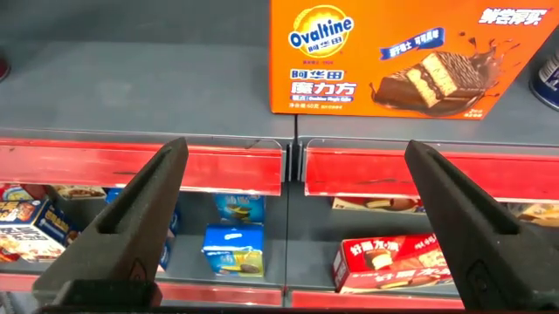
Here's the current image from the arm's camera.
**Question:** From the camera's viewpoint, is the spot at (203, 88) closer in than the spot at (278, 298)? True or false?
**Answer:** True

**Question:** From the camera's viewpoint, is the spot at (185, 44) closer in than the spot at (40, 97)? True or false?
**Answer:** False

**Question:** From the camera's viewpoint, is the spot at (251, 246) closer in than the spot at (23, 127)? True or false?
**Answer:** False

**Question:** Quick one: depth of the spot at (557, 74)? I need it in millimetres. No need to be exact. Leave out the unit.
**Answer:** 235

